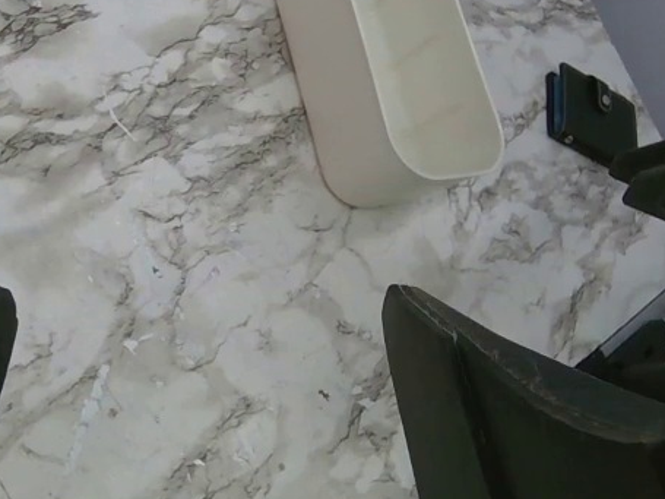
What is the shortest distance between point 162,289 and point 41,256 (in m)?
0.07

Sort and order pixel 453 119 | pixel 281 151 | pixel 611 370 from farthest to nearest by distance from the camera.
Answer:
pixel 611 370 → pixel 453 119 → pixel 281 151

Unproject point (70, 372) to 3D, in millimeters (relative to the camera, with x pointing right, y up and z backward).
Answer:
(-140, -66, -325)

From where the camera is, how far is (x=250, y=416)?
1.249ft

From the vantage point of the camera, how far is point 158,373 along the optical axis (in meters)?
0.35

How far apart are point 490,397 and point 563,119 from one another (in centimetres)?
55.9

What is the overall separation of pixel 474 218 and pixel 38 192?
1.111 ft

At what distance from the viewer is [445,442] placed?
0.387ft

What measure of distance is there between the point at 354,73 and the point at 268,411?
21.7cm

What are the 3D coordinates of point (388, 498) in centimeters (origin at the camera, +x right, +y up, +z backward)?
(3.4, -15.9, -42.4)

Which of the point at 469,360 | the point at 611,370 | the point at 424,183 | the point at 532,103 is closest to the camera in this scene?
the point at 469,360

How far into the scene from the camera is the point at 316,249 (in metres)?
0.44

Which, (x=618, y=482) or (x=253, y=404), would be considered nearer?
(x=618, y=482)

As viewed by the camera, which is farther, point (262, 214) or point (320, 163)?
point (320, 163)

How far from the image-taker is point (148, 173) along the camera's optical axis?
0.38 metres

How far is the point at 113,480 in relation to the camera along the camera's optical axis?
32.6cm

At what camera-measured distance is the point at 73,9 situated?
372mm

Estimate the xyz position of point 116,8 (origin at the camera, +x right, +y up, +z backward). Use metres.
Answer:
(-0.140, 0.157, -0.389)

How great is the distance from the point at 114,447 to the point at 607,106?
54.7 centimetres

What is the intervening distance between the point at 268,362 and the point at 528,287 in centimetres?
25.3

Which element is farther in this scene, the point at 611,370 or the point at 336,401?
the point at 611,370

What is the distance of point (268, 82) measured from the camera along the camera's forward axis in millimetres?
445

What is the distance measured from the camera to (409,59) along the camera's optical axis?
19.52 inches
